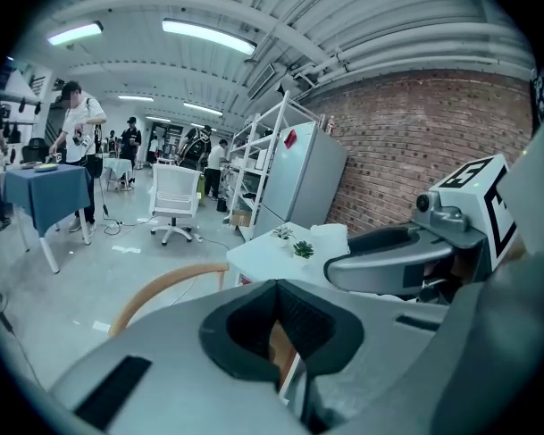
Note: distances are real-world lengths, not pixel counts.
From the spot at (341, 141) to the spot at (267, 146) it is 1.07 m.
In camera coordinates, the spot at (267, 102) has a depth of 2.45 m.
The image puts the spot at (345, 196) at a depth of 1.30 m.
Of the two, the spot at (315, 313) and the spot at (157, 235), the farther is the spot at (157, 235).
